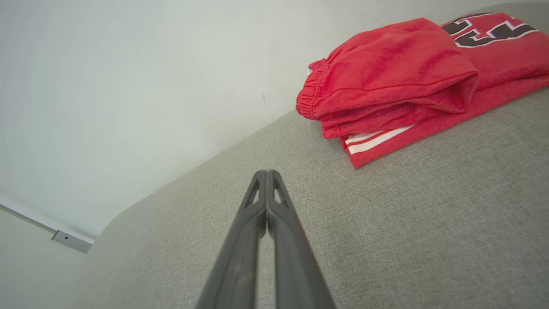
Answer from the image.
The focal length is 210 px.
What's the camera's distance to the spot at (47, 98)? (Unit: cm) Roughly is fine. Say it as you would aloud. Fifty-one centimetres.
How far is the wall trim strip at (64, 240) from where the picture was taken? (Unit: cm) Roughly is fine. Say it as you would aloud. Eighty-four centimetres.
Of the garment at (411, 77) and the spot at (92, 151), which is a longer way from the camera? The spot at (92, 151).
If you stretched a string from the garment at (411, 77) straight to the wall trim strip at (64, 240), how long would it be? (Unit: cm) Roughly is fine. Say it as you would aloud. One hundred twenty-seven centimetres.
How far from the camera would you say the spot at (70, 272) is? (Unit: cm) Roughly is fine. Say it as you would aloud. Eighty-two centimetres.
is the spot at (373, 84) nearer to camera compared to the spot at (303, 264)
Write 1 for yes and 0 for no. 0
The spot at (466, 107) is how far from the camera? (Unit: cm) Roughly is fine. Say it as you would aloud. Seventeen centimetres.
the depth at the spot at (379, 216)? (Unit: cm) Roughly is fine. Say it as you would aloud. Seventeen centimetres.
